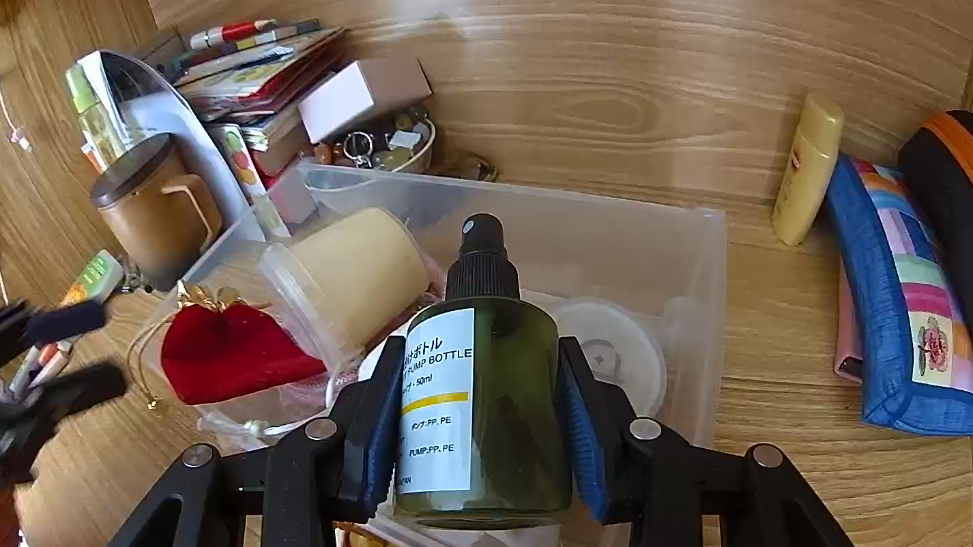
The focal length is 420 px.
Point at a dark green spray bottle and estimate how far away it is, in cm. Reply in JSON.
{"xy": [483, 459], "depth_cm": 7.5}
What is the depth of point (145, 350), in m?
0.159
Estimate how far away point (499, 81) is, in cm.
29.4
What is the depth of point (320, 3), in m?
0.292
